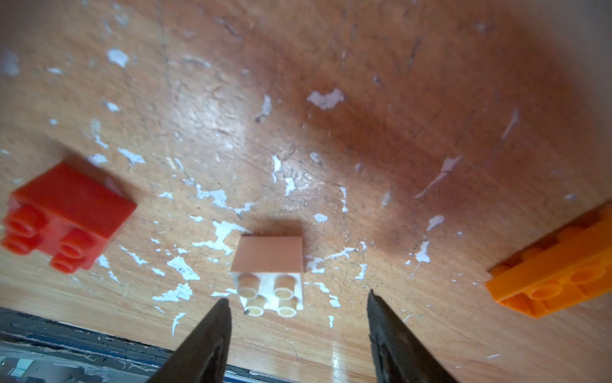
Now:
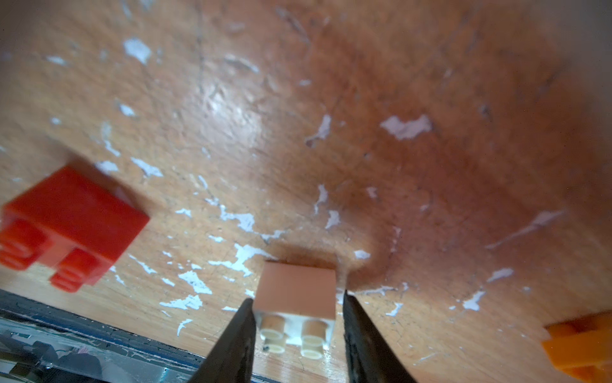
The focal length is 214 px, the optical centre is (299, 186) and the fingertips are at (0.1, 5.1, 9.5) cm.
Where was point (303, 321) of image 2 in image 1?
[274, 278]
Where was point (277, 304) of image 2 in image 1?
[251, 266]
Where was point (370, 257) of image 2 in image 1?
[328, 220]
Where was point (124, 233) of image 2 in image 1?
[115, 218]
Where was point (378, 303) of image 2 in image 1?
[346, 267]
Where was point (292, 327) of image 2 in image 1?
[266, 286]
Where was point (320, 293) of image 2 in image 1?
[287, 253]
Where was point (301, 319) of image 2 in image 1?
[272, 276]
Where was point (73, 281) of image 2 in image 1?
[72, 258]
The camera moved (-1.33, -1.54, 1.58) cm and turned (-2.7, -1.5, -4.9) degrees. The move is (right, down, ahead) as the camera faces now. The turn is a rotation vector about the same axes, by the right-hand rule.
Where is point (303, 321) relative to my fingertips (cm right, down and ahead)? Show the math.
In image 1: (274, 278)
Lens distortion: small
With the camera's turn undone = (274, 278) rotated by (2.7, 1.5, 4.9) degrees = (273, 264)
Disparity in y = 264 - 321 = -57 px
Pixels from centre = 264 - 186 = 78 px
Depth = (focal length * move down - pixels from centre * move ahead) / disparity = (214 * (-1.54) - 78 * 1.58) / (-57) = (-329.56 - 123.24) / (-57) = -452.8 / (-57) = 7.9 cm
Right of the camera ≈ 0.2 cm
Down from the camera ≈ 4.7 cm
Offset = (right, down, depth) - fingertips = (0.2, 4.7, 7.9) - (0.1, 5.1, 9.5) = (0.1, -0.4, -1.6) cm
Would closing now pinch that exact spot? maybe
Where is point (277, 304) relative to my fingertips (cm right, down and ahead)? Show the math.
In image 1: (251, 266)
Lens distortion: small
With the camera's turn undone = (251, 266) rotated by (2.7, 1.5, 4.9) degrees = (251, 250)
Disparity in y = 250 - 304 = -54 px
Pixels from centre = 250 - 186 = 64 px
Depth = (focal length * move down - pixels from centre * move ahead) / disparity = (214 * (-1.54) - 64 * 1.58) / (-54) = (-329.56 - 101.12) / (-54) = -430.68 / (-54) = 8.0 cm
Right of the camera ≈ -0.8 cm
Down from the camera ≈ 4.1 cm
Offset = (right, down, depth) - fingertips = (-0.8, 4.1, 8.0) - (0.1, 5.1, 9.5) = (-0.9, -1.0, -1.5) cm
Would closing now pinch that exact spot? maybe
